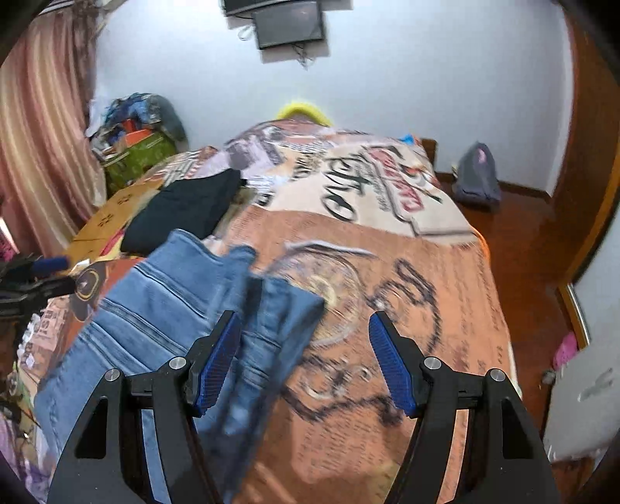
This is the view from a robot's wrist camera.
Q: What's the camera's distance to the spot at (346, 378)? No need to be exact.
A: 197 millimetres
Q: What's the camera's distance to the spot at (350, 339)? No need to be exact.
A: 236 millimetres
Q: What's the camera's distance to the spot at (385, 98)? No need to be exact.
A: 1162 millimetres
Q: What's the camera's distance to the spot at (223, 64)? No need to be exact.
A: 1120 millimetres
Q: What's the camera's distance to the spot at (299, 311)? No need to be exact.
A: 220 millimetres
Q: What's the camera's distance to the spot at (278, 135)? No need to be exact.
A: 685 millimetres
